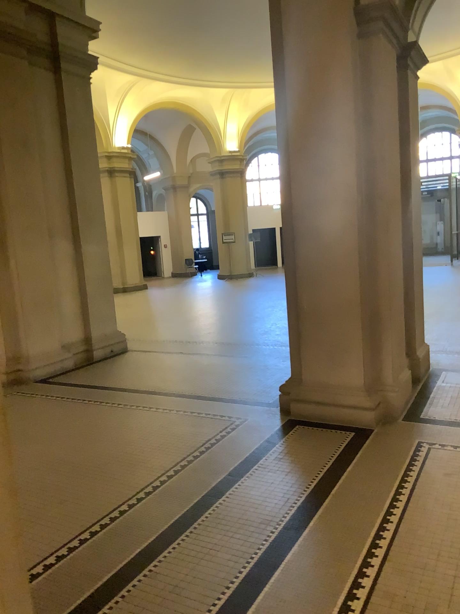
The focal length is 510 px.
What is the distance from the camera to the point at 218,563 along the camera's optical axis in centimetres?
246

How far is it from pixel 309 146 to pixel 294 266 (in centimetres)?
97

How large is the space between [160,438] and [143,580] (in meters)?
1.73

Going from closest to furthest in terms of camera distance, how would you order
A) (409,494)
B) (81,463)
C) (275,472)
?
(409,494) → (275,472) → (81,463)

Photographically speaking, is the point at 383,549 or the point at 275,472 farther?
the point at 275,472

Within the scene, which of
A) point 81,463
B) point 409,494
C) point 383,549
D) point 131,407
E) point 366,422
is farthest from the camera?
point 131,407

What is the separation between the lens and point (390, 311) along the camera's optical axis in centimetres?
417

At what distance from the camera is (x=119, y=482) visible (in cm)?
338

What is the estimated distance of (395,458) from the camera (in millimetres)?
3434

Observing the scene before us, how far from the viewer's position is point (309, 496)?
3.01 metres

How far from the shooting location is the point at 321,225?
13.5 feet

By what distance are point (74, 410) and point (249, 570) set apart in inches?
119

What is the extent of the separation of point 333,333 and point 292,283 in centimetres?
54

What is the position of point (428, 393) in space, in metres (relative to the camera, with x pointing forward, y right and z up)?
(4.64, 1.82, -0.85)

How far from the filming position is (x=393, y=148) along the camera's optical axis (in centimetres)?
407

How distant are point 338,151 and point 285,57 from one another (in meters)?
0.86

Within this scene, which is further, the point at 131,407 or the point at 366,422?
the point at 131,407

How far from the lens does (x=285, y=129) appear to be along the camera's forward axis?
13.6 ft

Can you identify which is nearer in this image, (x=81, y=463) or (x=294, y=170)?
(x=81, y=463)

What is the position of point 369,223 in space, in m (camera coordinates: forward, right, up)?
(4.03, 1.11, 0.61)

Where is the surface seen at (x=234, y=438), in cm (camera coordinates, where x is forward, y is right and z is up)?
(398, 5, -108)

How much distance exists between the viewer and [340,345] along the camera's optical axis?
4.18m

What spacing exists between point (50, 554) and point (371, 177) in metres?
3.34
